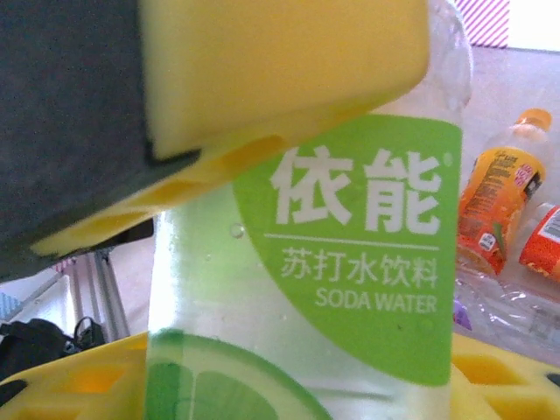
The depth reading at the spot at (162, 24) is 0.030 meters.
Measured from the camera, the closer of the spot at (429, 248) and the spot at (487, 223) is the spot at (429, 248).
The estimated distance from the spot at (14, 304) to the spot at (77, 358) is 0.775 meters.
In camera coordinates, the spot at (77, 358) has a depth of 0.070 meters.
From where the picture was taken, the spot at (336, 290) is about 0.052 meters away.
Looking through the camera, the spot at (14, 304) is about 0.666 meters away.
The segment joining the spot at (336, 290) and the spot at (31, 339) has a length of 0.452 meters.
